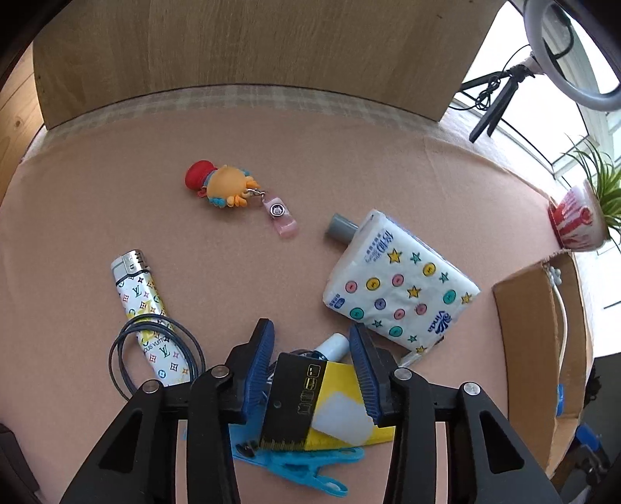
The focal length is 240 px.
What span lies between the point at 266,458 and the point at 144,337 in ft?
0.286

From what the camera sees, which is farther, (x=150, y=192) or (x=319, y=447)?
(x=150, y=192)

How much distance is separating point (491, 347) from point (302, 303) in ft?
0.590

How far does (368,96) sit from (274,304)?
0.867 ft

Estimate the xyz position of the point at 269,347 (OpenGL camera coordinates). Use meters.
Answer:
(-0.021, -0.041, -0.111)

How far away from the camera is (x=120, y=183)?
5.02 inches

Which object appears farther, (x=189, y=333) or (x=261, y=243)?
(x=261, y=243)

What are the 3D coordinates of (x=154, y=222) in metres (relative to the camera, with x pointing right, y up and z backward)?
(-0.100, 0.027, -0.127)

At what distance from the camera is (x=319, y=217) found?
15.8 centimetres

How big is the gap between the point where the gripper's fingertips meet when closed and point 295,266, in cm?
3.6

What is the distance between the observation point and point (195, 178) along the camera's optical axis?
13.0 cm

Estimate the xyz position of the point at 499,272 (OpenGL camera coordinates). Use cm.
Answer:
(20.0, -0.9, -19.7)

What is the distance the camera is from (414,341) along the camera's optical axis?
12.0cm

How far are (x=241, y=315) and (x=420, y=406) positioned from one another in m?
0.099

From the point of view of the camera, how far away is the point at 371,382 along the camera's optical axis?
0.078 meters

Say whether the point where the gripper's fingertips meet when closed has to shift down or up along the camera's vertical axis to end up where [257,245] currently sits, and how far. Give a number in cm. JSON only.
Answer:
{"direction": "up", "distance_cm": 4.6}

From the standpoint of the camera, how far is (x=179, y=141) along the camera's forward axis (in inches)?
5.95

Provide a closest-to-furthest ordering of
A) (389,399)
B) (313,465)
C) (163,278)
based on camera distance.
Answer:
(389,399), (313,465), (163,278)

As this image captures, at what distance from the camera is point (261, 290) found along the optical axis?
13.2cm

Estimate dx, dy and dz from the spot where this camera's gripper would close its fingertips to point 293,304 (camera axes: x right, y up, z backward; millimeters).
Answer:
(-10, 12, -4)

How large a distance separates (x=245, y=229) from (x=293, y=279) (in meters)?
0.042

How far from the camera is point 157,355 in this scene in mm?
96

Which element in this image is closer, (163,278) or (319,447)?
(319,447)

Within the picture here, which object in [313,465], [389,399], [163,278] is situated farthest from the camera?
[163,278]

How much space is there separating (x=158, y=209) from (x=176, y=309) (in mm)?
68

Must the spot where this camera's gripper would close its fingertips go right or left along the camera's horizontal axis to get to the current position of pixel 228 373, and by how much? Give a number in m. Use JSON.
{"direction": "left", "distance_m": 0.030}

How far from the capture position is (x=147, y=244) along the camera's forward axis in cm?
12.2
